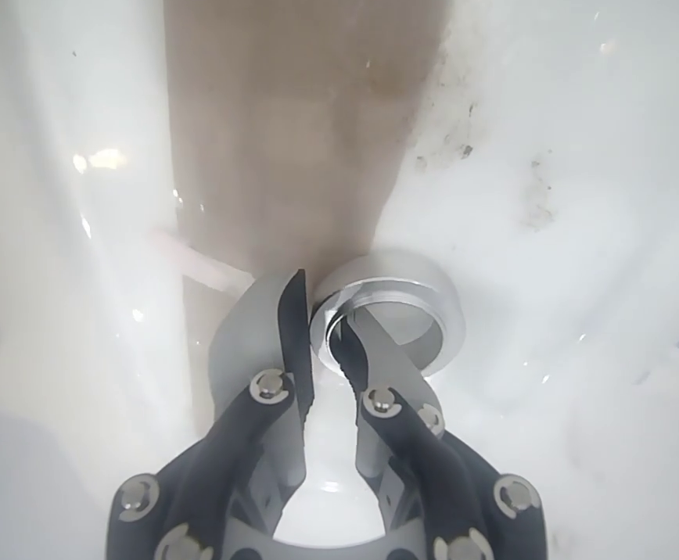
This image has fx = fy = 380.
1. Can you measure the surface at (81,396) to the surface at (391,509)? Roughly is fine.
The distance of the surface at (81,396) from the surface at (391,509) is about 194 millimetres.
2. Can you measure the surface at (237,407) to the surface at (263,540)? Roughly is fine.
The distance of the surface at (237,407) from the surface at (263,540) is about 33 millimetres.
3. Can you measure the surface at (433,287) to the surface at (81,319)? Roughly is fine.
The distance of the surface at (433,287) from the surface at (81,319) is about 149 millimetres.
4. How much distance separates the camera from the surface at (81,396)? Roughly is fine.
The distance from the camera to the surface at (81,396) is 197 millimetres.
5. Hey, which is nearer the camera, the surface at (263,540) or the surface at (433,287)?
When the surface at (263,540) and the surface at (433,287) are compared by distance to the camera, the closer is the surface at (263,540).
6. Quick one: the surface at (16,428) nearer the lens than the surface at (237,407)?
No
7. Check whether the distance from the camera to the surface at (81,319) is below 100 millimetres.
No
